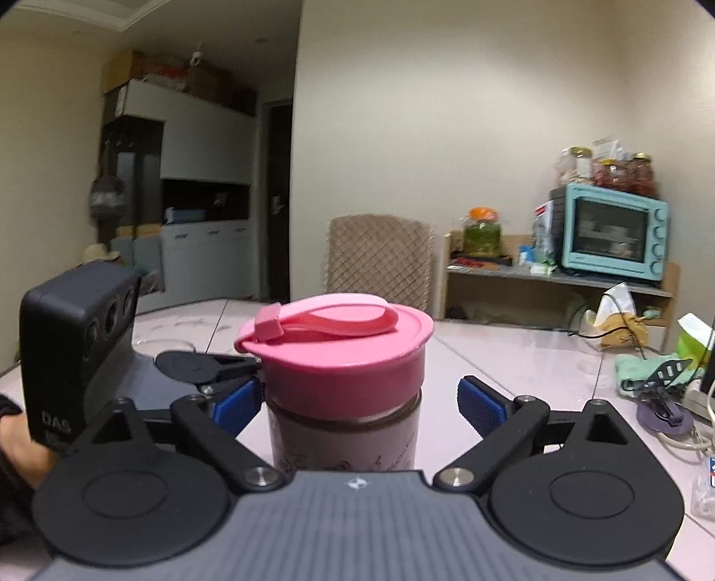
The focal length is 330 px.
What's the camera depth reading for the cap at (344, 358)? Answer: That's 12.9 cm.
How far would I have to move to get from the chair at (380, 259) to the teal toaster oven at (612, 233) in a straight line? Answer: My estimate is 89.0 cm.
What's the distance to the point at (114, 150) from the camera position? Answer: Estimated at 173.5 cm.
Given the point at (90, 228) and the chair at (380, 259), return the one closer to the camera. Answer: Should be the chair at (380, 259).
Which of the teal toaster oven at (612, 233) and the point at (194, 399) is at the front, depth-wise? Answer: The point at (194, 399), it seems.
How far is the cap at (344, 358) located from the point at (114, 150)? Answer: They're about 263.4 cm apart.
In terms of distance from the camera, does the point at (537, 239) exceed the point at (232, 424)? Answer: Yes.
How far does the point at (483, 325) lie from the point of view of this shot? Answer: 61.0 cm or so.
